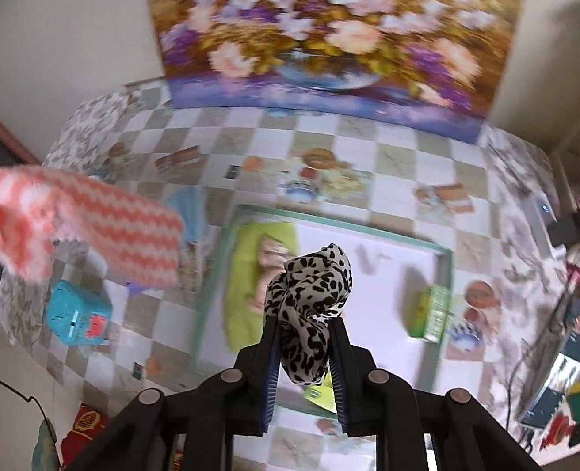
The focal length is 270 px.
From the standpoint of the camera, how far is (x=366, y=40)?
316 mm

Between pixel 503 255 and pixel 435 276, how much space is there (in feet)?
0.441

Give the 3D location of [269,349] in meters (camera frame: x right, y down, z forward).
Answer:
(-0.008, 0.041, 0.091)

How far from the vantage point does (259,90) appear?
0.433 metres

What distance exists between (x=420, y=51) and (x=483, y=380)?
0.483 m

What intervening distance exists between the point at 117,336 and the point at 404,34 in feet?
2.074

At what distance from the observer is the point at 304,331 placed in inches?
3.91

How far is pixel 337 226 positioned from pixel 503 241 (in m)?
0.271

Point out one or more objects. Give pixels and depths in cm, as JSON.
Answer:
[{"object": "lime-green cloth", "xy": [247, 286], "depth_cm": 32.2}, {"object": "black-and-white leopard-print scrunchie", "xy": [309, 291], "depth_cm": 11.6}, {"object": "turquoise toy", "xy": [75, 313], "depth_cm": 27.8}, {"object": "flower painting", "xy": [322, 30], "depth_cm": 32.1}, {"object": "small green box", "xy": [430, 313], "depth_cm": 26.5}]

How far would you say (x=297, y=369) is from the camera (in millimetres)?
99

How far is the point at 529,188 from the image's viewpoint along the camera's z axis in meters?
0.350

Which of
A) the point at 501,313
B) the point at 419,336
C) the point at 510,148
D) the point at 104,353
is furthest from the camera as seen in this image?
the point at 510,148

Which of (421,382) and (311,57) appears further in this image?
(311,57)

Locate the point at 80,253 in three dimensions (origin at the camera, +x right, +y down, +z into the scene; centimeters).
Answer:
(-40.3, 2.7, 40.8)

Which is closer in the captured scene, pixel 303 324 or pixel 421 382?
pixel 303 324

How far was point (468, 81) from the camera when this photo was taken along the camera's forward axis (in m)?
0.305

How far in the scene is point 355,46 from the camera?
32.9 centimetres

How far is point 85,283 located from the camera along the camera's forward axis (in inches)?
15.15
